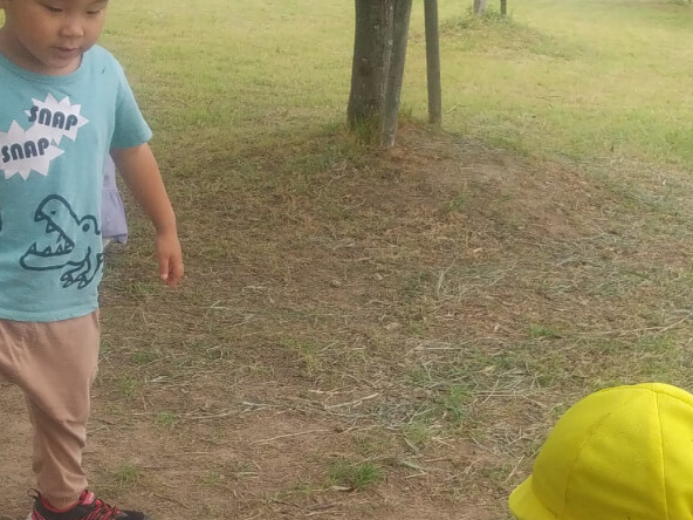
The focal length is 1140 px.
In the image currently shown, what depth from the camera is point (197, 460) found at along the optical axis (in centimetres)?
329

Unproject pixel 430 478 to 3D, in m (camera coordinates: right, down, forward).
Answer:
(0.24, 0.63, 3.25)

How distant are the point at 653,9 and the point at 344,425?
20149mm

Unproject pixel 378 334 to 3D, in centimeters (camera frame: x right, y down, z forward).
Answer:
(12, 28, 432)

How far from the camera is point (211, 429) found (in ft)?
11.5

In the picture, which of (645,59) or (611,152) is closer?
(611,152)

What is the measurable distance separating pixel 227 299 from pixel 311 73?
260 inches

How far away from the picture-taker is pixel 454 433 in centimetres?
354

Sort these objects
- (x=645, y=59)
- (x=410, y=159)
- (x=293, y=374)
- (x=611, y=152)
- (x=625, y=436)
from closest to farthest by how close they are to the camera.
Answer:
(x=625, y=436)
(x=293, y=374)
(x=410, y=159)
(x=611, y=152)
(x=645, y=59)

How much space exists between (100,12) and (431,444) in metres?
1.72

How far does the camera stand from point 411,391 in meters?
3.84

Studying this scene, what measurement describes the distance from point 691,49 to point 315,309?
1247 centimetres

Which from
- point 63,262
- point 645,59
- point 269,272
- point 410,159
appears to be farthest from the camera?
point 645,59

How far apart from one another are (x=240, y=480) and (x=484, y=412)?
0.91 meters

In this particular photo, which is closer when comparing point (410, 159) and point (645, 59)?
point (410, 159)

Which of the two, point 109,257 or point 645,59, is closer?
point 109,257

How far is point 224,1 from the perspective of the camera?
57.9ft

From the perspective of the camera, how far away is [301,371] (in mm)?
3964

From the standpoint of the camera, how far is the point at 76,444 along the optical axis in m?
2.71

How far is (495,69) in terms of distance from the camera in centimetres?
1179

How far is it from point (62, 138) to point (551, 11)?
18.5m

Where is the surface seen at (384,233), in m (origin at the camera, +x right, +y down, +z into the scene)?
(0.18, -0.12, 5.38)

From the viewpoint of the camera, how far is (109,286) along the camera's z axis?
471cm
